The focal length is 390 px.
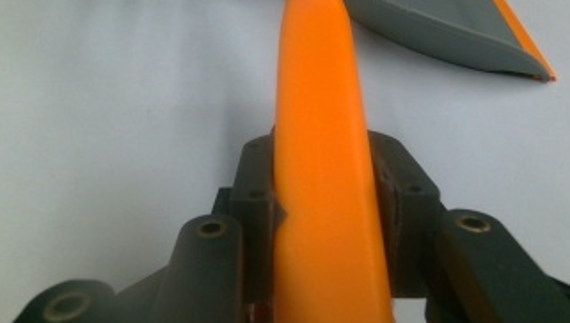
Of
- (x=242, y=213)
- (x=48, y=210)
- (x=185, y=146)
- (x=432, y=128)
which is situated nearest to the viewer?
(x=242, y=213)

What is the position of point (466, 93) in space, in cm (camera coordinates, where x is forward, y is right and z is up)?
(20.4, 9.6, 3.7)

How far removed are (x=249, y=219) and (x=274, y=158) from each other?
19 mm

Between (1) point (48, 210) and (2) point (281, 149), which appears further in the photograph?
(1) point (48, 210)

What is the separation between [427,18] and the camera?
0.195 metres

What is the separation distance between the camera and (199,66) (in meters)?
0.196

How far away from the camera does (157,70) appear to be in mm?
192

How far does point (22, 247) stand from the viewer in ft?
0.432

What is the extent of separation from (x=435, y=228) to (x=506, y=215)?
10.8 centimetres

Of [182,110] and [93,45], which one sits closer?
[182,110]

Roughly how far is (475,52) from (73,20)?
0.222 metres

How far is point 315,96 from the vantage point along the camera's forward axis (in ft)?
0.294

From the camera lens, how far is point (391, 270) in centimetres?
7.9

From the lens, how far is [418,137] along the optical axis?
181 mm

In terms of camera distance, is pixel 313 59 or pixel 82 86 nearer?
pixel 313 59

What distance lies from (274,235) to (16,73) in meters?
0.172

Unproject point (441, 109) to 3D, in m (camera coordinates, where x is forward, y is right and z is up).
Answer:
(0.195, 0.079, 0.027)

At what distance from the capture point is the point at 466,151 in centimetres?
17.8

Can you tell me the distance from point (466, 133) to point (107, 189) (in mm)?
162

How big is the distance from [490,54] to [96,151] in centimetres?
20.1

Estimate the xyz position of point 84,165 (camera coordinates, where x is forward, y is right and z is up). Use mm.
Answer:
(153, -80, -2)

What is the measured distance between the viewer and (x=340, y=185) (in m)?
0.080

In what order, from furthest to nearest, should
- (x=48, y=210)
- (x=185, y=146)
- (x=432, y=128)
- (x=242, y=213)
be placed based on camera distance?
1. (x=432, y=128)
2. (x=185, y=146)
3. (x=48, y=210)
4. (x=242, y=213)
